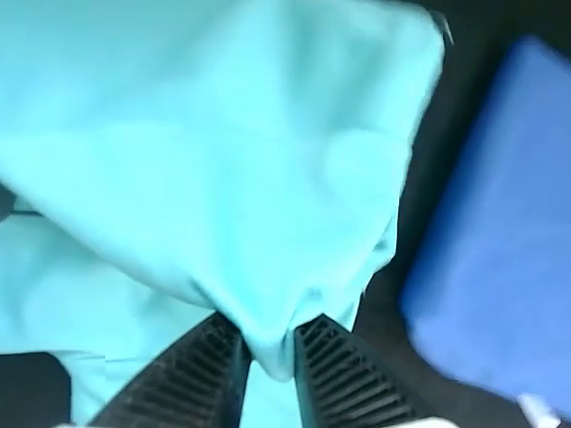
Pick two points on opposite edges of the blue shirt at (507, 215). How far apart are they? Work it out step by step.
Real size ≈ 16.1 cm
Edges: (507, 56), (507, 396)
Size in the image = 396 - 56 = 340 px
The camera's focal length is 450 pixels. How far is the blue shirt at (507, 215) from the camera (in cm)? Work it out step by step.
Distance = focal length · real size / size in the image = 450 · 16.1 / 340 = 21.3 cm
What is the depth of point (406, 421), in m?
0.084
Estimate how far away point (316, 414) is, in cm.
8.8
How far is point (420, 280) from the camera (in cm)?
21.5
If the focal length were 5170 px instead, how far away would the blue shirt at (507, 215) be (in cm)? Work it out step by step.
Distance = focal length · real size / size in the image = 5170 · 16.1 / 340 = 244.8 cm
